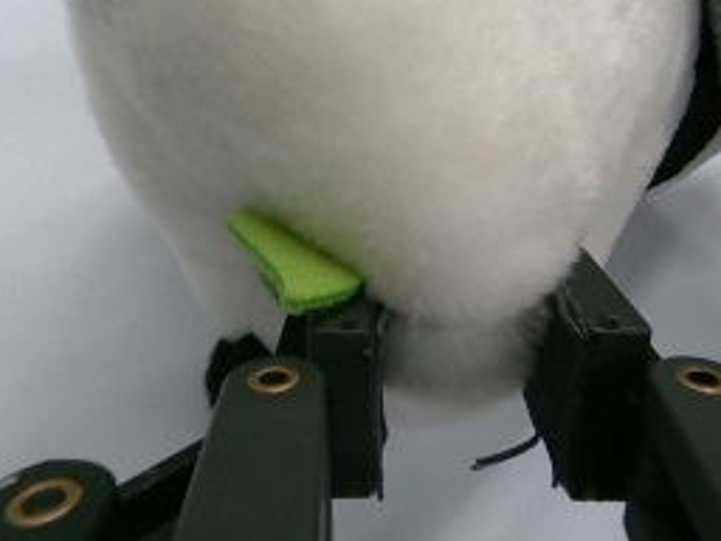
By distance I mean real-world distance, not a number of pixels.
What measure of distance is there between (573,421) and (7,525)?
62 millimetres

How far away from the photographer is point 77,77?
0.627ft

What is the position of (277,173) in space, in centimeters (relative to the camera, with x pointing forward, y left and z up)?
(8.4, 1.1, 1.3)

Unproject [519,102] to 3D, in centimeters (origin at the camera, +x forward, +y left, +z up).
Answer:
(7.7, -2.1, 2.2)

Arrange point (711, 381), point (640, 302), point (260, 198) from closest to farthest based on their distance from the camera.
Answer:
point (711, 381) < point (260, 198) < point (640, 302)

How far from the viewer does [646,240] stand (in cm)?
23.4

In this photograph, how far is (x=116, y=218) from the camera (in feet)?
0.552

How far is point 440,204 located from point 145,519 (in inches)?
1.93

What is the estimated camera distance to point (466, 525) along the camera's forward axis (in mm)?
149

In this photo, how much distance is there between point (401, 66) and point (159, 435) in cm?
9.9

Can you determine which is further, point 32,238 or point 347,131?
point 32,238

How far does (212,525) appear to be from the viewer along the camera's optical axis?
0.051 m

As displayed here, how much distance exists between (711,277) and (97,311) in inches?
8.61

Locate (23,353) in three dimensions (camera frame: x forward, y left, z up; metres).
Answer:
(0.141, 0.075, -0.018)

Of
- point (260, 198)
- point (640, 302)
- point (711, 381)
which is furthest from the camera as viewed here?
point (640, 302)

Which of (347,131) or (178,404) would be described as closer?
(347,131)

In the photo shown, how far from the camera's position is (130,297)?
0.157m

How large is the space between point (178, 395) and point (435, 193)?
0.311 ft

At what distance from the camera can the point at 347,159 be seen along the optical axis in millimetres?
91

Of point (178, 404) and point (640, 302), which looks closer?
point (178, 404)

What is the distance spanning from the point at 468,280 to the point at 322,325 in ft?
0.069

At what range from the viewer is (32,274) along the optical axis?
0.152 m

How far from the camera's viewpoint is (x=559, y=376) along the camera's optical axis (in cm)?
8.1
